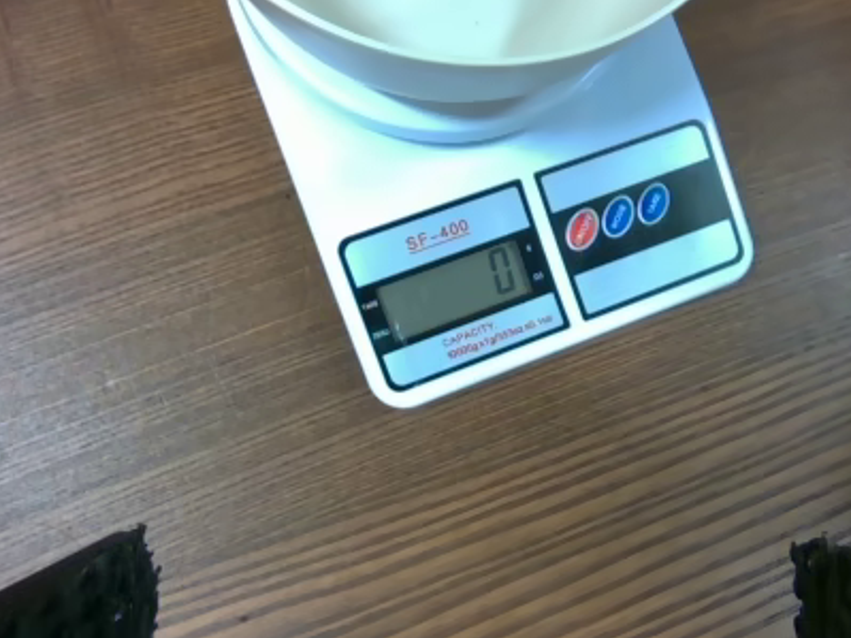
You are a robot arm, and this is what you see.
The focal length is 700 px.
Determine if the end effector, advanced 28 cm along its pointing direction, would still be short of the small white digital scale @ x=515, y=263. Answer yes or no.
no
